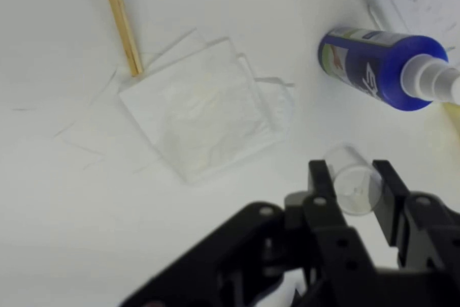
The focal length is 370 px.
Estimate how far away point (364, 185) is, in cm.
15.9
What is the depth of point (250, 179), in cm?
40.6
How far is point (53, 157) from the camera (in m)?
0.353
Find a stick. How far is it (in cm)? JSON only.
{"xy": [132, 47], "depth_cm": 32.7}
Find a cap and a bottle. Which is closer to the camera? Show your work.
Cap: at (434, 83), depth ~ 21.9 cm
Bottle: at (391, 65), depth ~ 24.6 cm
Comparison: 21.9 < 24.6
Answer: cap
